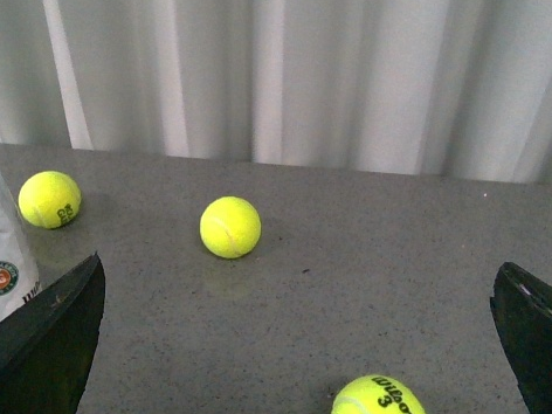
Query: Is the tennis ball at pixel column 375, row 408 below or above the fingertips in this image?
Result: Below.
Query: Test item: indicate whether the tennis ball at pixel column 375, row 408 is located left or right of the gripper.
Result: Right.
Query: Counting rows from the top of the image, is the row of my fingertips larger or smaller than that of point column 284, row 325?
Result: Smaller.
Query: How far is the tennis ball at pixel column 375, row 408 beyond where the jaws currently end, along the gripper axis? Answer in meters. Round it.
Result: Roughly 0.11m.
